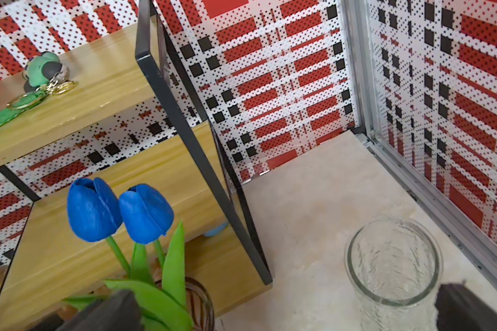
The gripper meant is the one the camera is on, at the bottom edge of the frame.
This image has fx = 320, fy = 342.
Q: please estimate depth for the blue bloom at (146, 210)
A: 237 mm.
Q: Going 110 mm along the direction the fingers point: short of the green keychain at (45, 74) still?
A: Yes.
Q: Quick one: lateral offset from the jaws to the green keychain at (45, 74)?
A: Left 240 mm.
